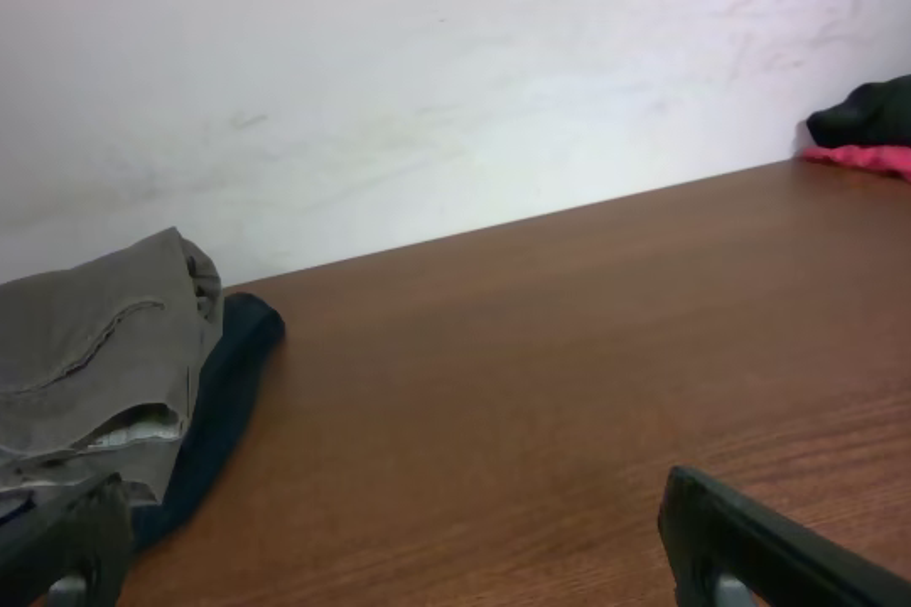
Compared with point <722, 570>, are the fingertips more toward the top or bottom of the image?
Top
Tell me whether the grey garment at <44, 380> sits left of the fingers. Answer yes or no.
Yes
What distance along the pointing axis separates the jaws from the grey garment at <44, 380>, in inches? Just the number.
8.9
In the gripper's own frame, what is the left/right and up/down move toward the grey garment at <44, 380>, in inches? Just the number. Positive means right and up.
(-9.1, -5.1)
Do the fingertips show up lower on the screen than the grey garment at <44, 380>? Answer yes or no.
Yes
